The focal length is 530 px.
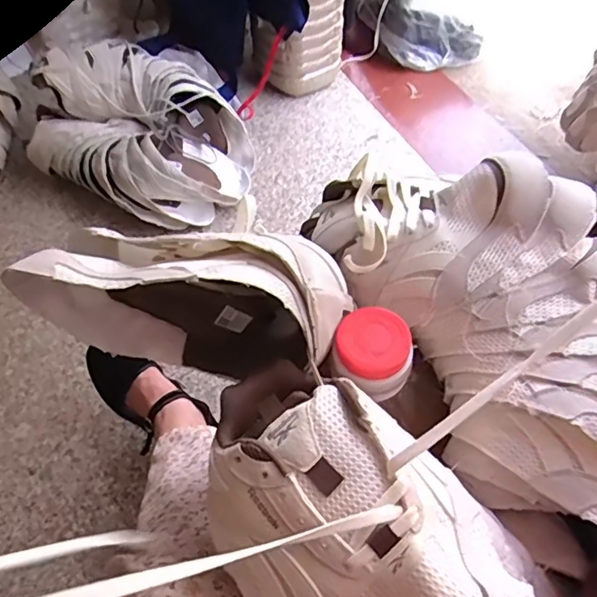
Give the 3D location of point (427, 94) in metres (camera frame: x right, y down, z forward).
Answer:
(0.310, -0.491, 1.264)

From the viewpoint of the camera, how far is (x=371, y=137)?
3.837ft

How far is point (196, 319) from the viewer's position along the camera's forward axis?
0.450 m

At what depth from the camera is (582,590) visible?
1.179ft

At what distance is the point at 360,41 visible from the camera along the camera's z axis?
4.437 feet

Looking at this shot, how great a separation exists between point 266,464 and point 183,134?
874 mm

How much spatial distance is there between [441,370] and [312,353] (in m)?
0.121

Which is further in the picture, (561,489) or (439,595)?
(561,489)

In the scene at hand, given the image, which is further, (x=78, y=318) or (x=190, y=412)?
(x=190, y=412)

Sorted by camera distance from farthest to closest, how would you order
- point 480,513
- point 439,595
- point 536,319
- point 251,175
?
1. point 251,175
2. point 536,319
3. point 480,513
4. point 439,595

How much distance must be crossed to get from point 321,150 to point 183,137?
30.2 centimetres

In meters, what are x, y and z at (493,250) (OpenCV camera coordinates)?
(0.158, -0.039, 0.425)

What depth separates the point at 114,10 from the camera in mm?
1373

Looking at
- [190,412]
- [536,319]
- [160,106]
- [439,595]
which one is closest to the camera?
[439,595]

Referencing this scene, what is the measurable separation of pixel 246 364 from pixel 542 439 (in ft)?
0.786

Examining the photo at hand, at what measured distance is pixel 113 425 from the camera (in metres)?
0.805

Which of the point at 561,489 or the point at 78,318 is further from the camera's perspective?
the point at 78,318

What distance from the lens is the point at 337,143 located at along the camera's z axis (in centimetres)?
116.1

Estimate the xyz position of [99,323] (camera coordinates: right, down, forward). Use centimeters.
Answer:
(-16.5, 2.1, 43.7)

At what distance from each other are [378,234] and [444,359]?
0.377ft

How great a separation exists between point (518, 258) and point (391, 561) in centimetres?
25.4

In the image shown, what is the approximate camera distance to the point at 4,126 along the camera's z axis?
3.636ft

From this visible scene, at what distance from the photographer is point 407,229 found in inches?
17.10
